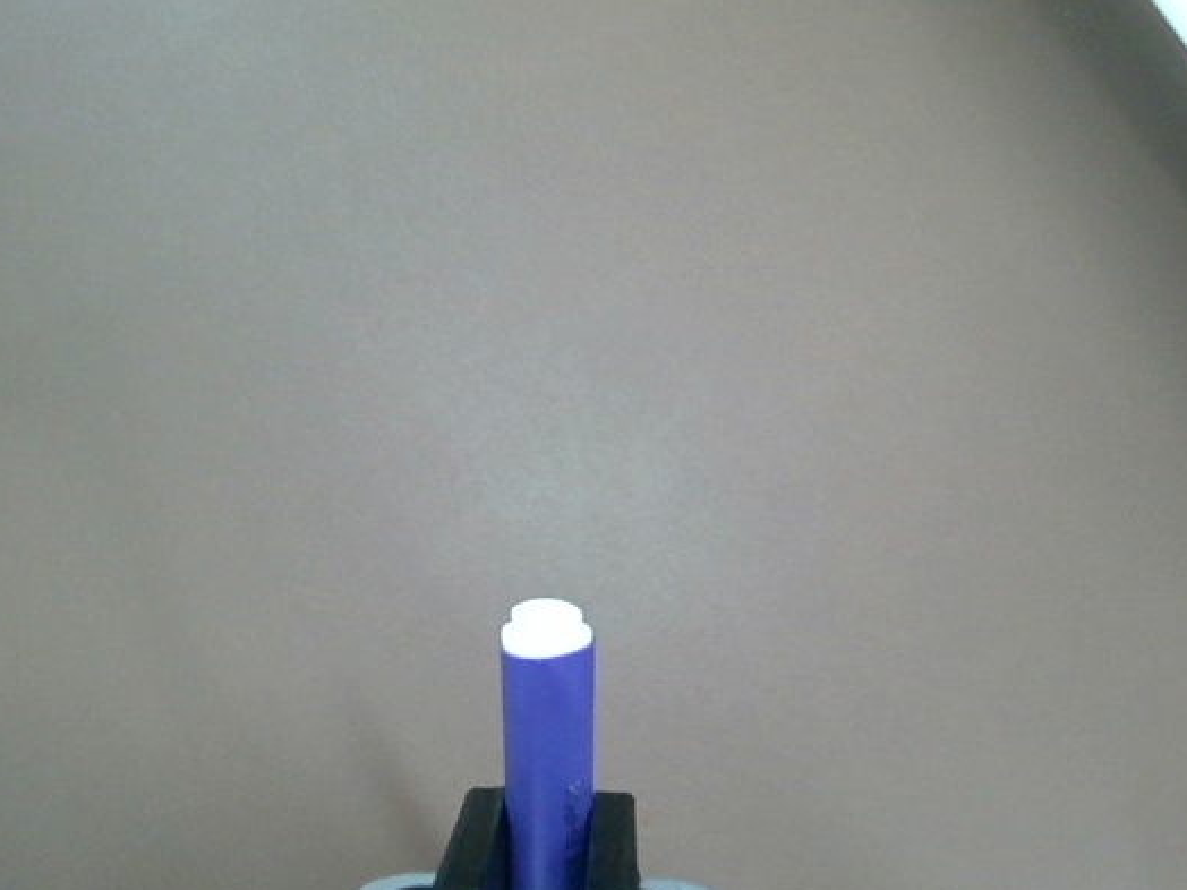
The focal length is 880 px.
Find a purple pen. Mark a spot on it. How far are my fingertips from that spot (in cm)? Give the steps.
Where the fingertips would meet: pixel (547, 846), depth ≈ 16.4 cm
Purple pen: pixel (547, 642), depth ≈ 13.8 cm
Forward = object depth − fingertip depth = 13.8 − 16.4 = -2.6 cm
Right of the fingertips ≈ 0.2 cm
Down from the fingertips ≈ -4.2 cm
Distance = √(forward² + right² + down²) = √((-2.6)² + 0.2² + (-4.2)²) = 4.9 cm
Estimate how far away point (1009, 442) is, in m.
0.403
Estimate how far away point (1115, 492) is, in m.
0.407
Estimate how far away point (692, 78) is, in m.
0.415
